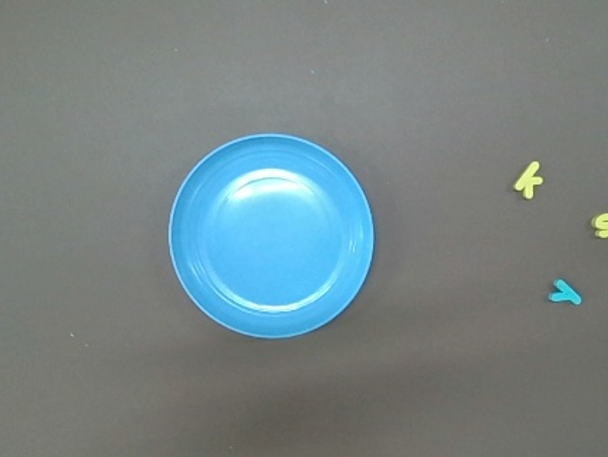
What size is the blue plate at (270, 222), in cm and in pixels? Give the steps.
Real span ≈ 19.7 cm
Edges: (270, 134), (270, 336)
Span in pixels = 336 - 134 = 202 px
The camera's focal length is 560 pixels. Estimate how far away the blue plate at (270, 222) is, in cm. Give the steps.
Depth = focal length × real span / span in pixels = 560 × 19.7 / 202 = 54.6 cm
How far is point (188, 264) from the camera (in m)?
0.549
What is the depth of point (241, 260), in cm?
56.1
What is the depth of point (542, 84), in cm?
55.0
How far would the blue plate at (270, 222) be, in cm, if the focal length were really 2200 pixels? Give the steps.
Depth = focal length × real span / span in pixels = 2200 × 19.7 / 202 = 214.6 cm
